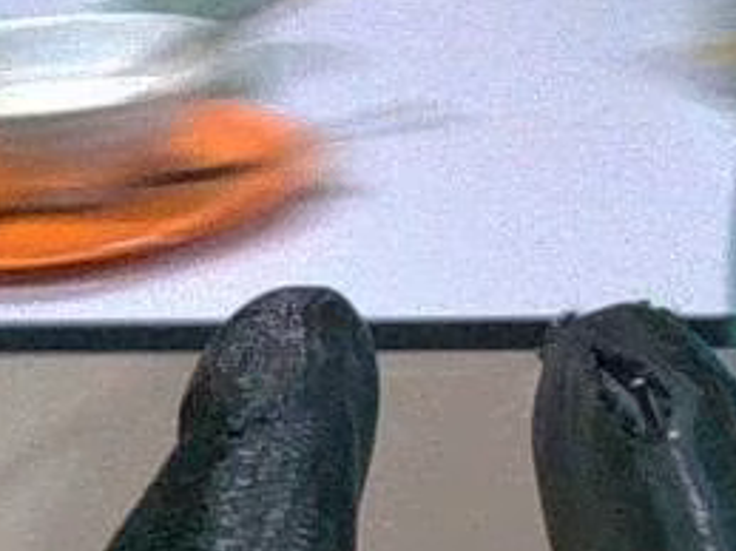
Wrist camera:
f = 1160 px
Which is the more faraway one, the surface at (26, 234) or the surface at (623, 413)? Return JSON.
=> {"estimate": "surface at (26, 234)"}
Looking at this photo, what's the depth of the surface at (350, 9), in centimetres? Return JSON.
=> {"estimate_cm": 84.9}
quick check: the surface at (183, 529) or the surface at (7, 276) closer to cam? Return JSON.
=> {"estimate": "surface at (183, 529)"}
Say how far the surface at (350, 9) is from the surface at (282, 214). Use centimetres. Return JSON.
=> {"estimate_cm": 34.7}
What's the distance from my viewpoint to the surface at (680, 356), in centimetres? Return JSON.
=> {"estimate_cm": 8.4}
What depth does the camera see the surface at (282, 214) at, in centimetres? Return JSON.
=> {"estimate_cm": 54.6}
